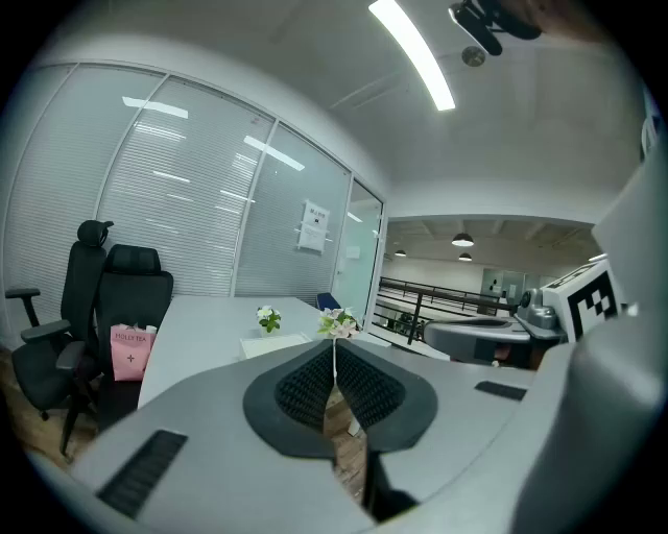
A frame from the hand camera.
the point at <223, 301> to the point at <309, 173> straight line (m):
1.42
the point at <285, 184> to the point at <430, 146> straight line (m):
2.54
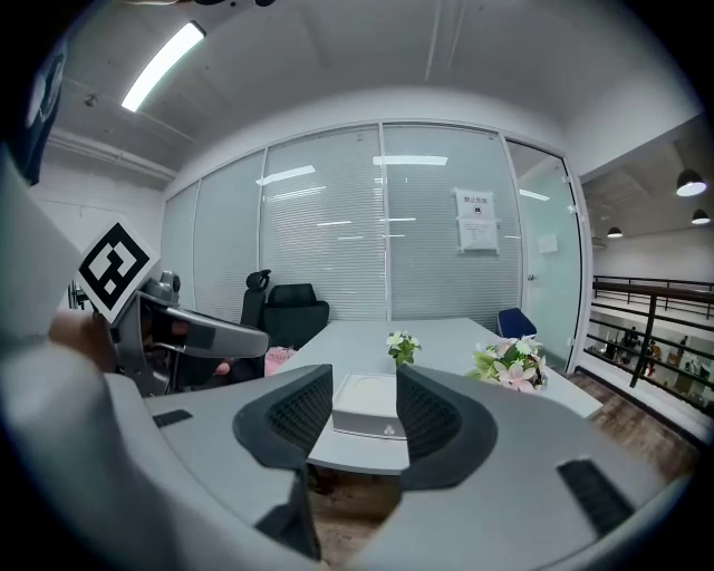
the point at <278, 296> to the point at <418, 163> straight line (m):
1.48
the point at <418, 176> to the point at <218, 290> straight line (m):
2.16
